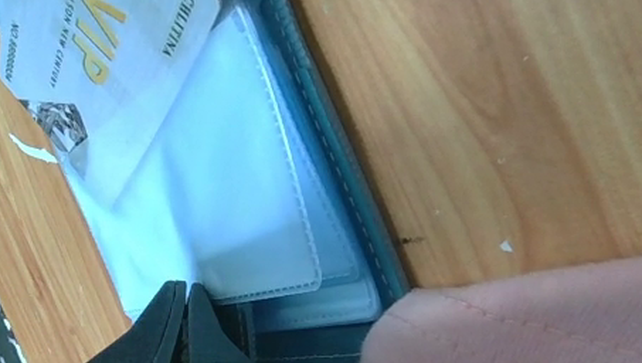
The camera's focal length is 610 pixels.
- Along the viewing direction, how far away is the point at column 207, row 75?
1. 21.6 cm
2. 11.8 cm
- 2.
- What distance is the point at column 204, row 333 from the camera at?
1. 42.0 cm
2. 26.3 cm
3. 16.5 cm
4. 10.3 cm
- 4.
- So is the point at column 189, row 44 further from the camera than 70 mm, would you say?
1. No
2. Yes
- 2.
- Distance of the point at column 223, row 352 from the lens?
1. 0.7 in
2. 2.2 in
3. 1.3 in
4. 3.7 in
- 4.
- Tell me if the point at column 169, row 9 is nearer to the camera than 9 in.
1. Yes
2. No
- 1.
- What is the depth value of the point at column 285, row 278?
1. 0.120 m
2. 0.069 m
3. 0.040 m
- 1.
